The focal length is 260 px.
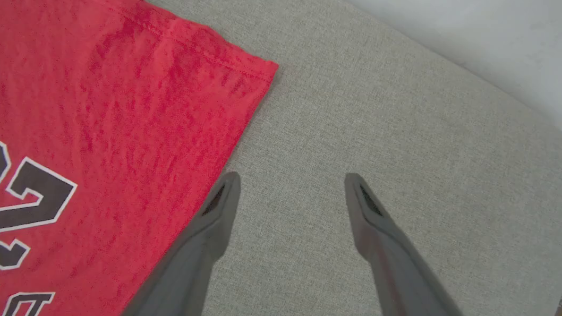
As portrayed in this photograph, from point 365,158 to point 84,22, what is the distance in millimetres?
274

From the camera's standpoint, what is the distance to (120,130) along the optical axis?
217 millimetres

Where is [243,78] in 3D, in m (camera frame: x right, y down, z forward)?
(-0.034, -0.071, 0.232)

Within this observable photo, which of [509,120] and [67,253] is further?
[509,120]

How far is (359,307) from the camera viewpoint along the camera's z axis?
24.0 centimetres

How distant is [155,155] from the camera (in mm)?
218

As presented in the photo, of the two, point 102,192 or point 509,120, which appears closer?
point 102,192

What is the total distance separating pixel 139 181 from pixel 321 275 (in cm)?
17.3

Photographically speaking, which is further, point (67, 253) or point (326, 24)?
point (326, 24)

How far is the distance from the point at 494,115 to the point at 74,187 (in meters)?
0.409

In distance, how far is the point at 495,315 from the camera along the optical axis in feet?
0.867

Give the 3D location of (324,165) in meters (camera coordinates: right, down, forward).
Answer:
(0.040, 0.007, 0.241)

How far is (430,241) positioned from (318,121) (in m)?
0.162

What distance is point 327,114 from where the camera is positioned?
0.807ft

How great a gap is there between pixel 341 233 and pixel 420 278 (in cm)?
17.8

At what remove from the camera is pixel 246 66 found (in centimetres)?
23.4

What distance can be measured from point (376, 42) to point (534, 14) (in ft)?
0.570

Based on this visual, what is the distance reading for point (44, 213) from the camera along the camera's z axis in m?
0.207

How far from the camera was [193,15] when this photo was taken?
235 mm

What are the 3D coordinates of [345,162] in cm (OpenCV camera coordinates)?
(6.0, 0.5, 24.4)

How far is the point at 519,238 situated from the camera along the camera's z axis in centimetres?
27.0
